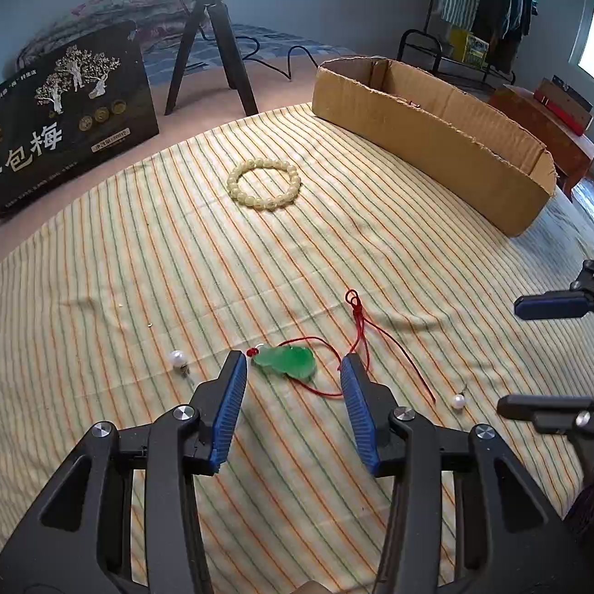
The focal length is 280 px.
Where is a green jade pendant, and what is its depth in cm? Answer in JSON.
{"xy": [295, 362], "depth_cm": 13.9}
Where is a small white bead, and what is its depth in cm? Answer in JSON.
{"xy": [176, 357], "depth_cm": 13.4}
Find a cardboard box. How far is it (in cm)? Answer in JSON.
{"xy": [450, 135], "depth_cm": 17.6}
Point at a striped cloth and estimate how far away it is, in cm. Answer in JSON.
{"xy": [153, 265], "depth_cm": 16.7}
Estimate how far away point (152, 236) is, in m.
0.180
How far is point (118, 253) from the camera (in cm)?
17.1
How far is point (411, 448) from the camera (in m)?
0.061
